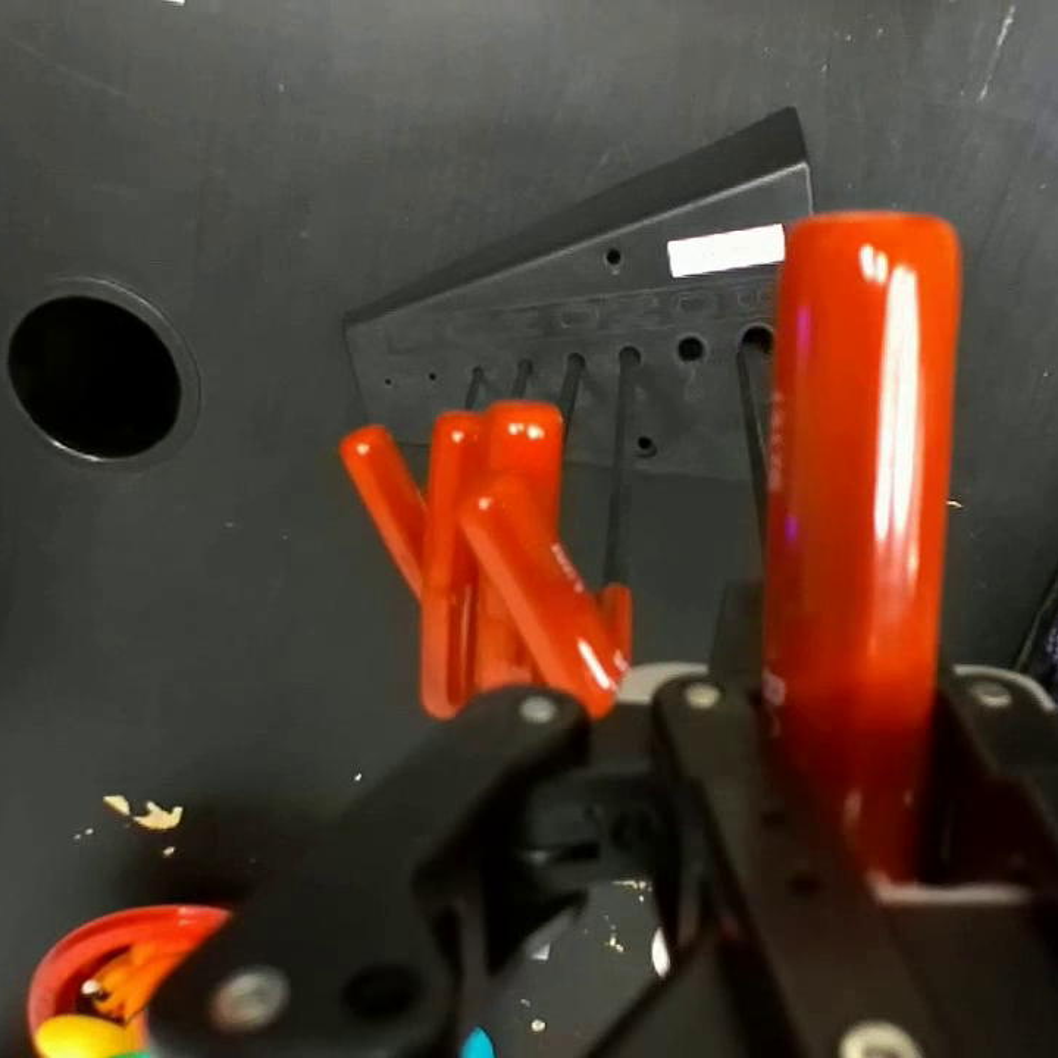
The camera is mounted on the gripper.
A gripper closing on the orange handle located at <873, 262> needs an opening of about 21 millimetres.
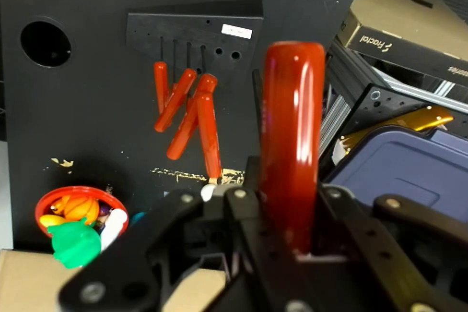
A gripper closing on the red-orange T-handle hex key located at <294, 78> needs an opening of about 20 millimetres.
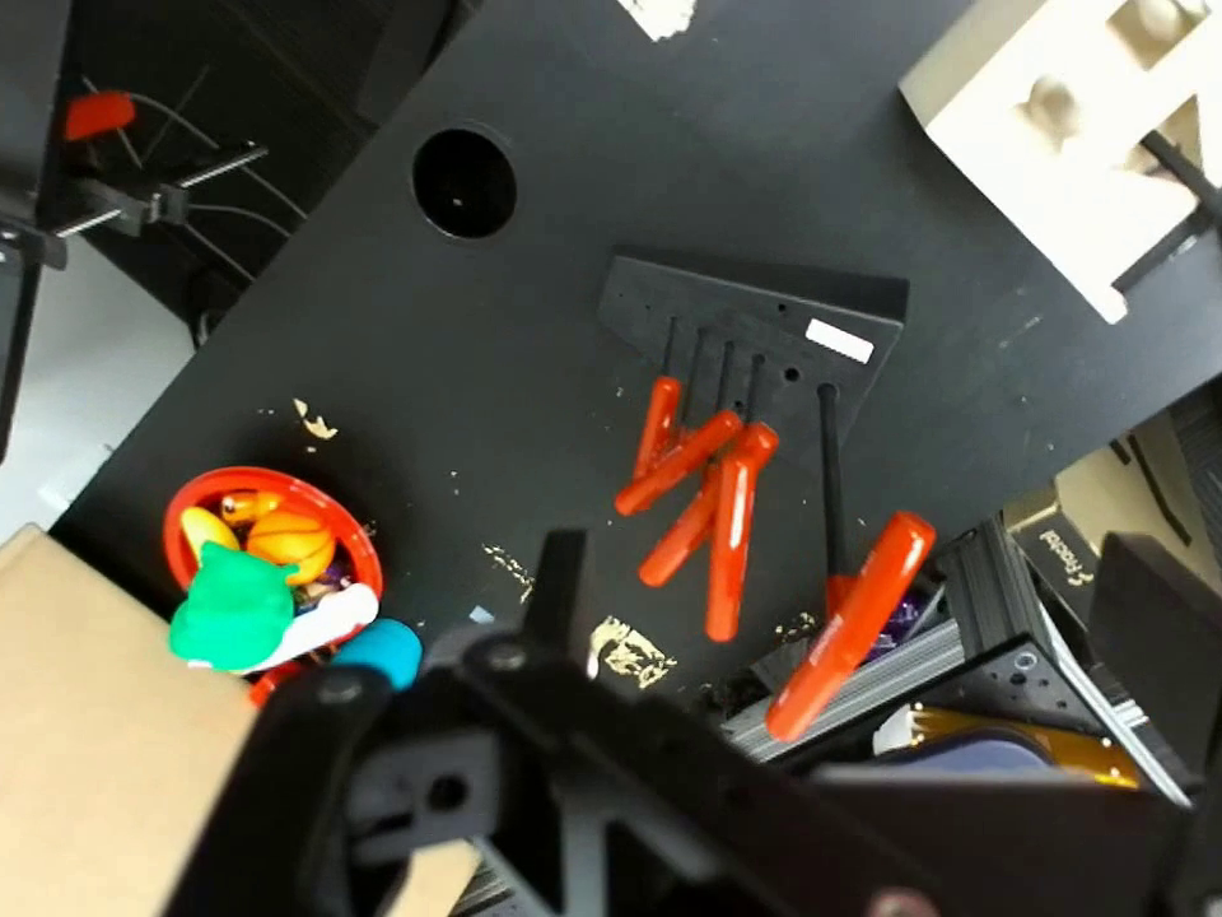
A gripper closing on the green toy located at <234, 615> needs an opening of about 71 millimetres.
